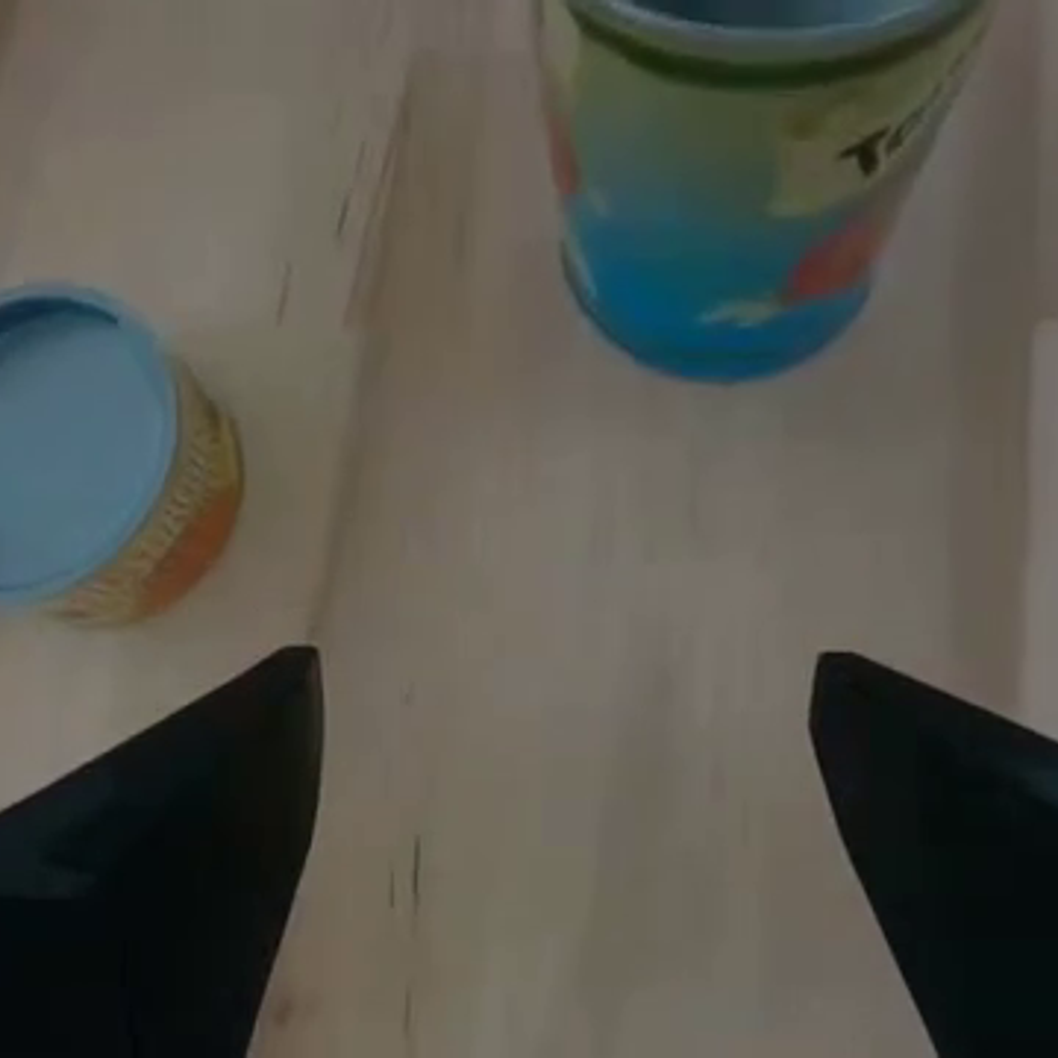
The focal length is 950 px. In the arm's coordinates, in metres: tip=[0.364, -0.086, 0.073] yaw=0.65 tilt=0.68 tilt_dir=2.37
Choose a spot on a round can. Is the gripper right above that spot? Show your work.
Round can: pixel (54, 480)
Going straight down, the gripper lands at: (603, 765)
Error right in the image ≈ -0.103 m
Error up in the image ≈ 0.052 m
Image right, in the arm's axes = (cos(yaw), sin(yaw)) = (cos(0.65), sin(0.65)) = (0.796, 0.605)
Image up, in the arm's axes = (-sin(yaw), cos(yaw)) = (-0.605, 0.796)
Move = error right * image right + error up * image up = -0.103 * (0.796, 0.605) + 0.052 * (-0.605, 0.796) = (-0.113, -0.021) m
Goal = tip + move = (0.364, -0.086) + (-0.113, -0.021) = (0.251, -0.107) m
Distance to move = sqrt((-0.113)^2 + (-0.021)^2) = 0.115 m
Lined up (within 0.02 m)? 0.115 >= 0.02, so no
